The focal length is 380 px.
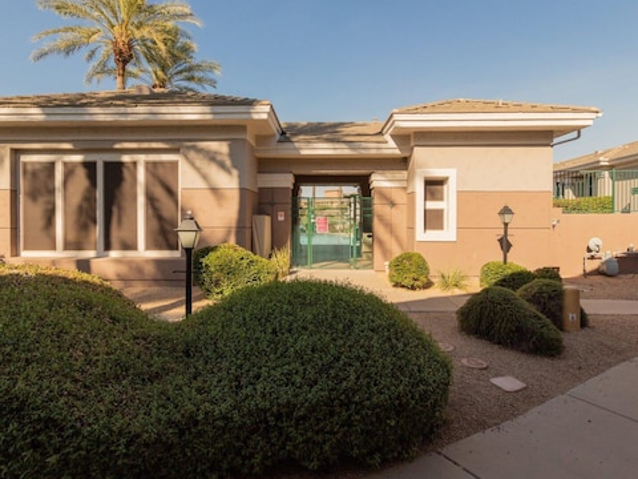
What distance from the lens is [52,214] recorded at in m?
9.02

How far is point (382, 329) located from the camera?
2.97 metres

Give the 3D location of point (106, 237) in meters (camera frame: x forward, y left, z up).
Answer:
(9.04, 5.06, 0.06)

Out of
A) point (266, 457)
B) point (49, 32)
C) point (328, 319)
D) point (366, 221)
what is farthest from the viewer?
point (49, 32)

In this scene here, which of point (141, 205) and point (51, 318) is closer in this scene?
point (51, 318)

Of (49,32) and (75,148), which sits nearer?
(75,148)

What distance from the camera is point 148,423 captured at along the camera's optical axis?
2286mm

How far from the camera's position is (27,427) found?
215cm

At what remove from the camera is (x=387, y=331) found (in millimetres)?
2963

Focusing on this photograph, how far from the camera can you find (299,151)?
1016 centimetres

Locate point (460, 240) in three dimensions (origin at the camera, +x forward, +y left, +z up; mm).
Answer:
(9669, -3588, -3)

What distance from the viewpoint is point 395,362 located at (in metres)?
2.76

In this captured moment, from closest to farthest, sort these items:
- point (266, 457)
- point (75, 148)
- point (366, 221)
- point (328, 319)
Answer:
point (266, 457)
point (328, 319)
point (75, 148)
point (366, 221)

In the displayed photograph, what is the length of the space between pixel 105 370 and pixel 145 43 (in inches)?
706

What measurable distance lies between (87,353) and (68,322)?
0.36m

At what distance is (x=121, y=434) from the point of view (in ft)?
7.33

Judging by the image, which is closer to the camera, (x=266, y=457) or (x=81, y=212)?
(x=266, y=457)

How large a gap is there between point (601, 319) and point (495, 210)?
153 inches

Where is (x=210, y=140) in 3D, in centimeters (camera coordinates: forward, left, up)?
(872, 252, 231)

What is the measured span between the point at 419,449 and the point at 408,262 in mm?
6068

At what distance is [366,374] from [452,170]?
26.1ft

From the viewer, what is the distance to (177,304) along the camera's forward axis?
7.49 metres

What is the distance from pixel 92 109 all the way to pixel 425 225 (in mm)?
8283
